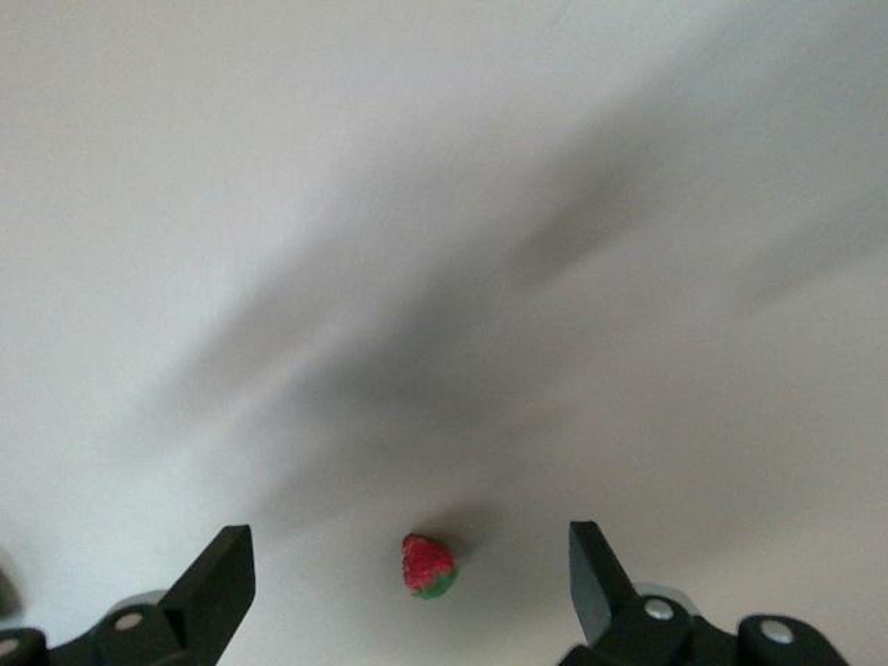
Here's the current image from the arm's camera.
Q1. How much distance separates the camera from the strawberry at (x=430, y=568) in inches? A rough figure will do. Tell me briefly.
A1. The camera is separated from the strawberry at (x=430, y=568) by 12 in.

Q2. To pick up the strawberry at (x=430, y=568), how wide is it across in inches? A rough figure will do. Tell me briefly.
A2. To grasp the strawberry at (x=430, y=568), the gripper must open about 1 in.

